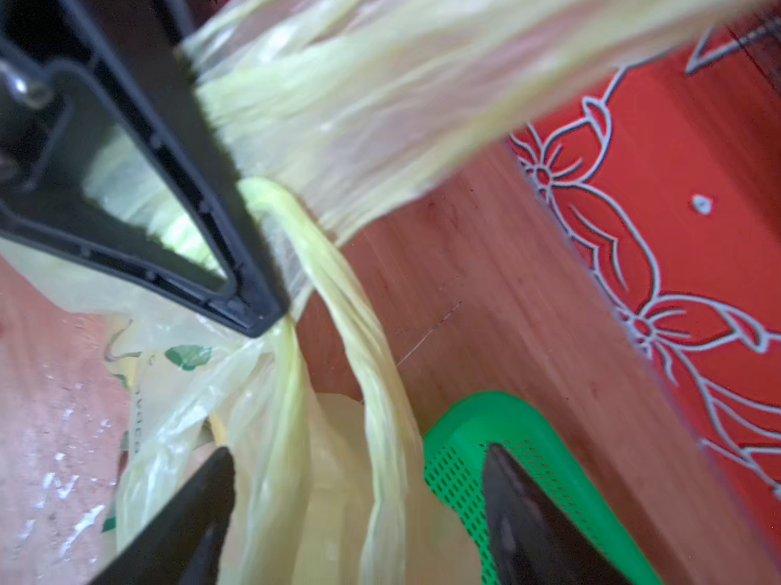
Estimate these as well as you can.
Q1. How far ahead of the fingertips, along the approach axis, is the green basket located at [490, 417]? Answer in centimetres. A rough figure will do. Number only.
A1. 16

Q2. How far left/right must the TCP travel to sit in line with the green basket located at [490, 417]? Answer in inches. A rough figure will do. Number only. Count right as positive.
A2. 5

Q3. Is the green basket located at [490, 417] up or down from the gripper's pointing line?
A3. down

